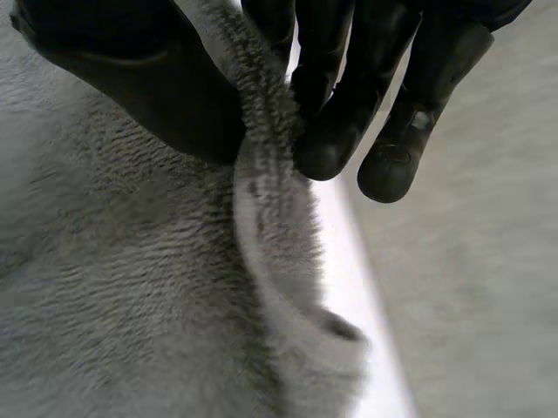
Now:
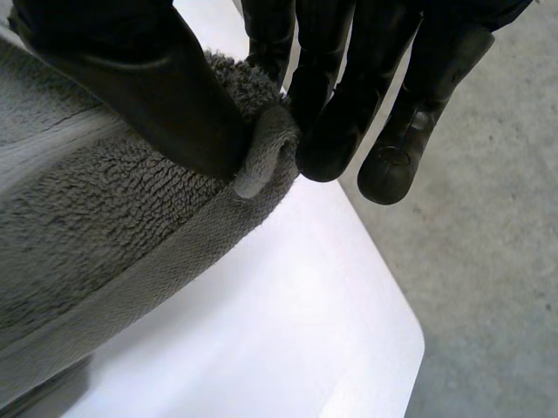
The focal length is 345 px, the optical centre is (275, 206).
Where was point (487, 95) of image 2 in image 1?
[548, 210]
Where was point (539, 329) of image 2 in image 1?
out of view
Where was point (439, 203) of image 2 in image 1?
[469, 307]
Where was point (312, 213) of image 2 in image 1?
[333, 289]
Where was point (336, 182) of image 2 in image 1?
[362, 255]
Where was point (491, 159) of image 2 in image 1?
[538, 278]
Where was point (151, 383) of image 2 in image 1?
out of view
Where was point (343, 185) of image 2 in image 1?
[368, 260]
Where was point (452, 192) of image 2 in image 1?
[487, 300]
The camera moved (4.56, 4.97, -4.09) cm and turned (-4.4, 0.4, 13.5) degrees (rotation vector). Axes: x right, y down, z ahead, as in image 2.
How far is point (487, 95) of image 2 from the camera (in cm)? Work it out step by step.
Match in image 1: (548, 210)
Lens distortion: small
Corrected for the turn = (548, 210) rotated by (4.4, -0.4, -13.5) degrees = (537, 120)
Disparity in x = 537 - 487 = 50 px
Pixels from centre = 537 - 275 = 262 px
Depth = (focal length * move right - pixels from centre * move ahead) / disparity = (345 * 4.56 - 262 * (-4.09)) / 50 = (1573.2 - (-1071.58)) / 50 = 2644.78 / 50 = 52.9 cm
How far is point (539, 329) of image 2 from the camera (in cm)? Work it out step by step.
Match in image 1: out of view, so can't triangulate
Depth by eye: about 56.8 cm
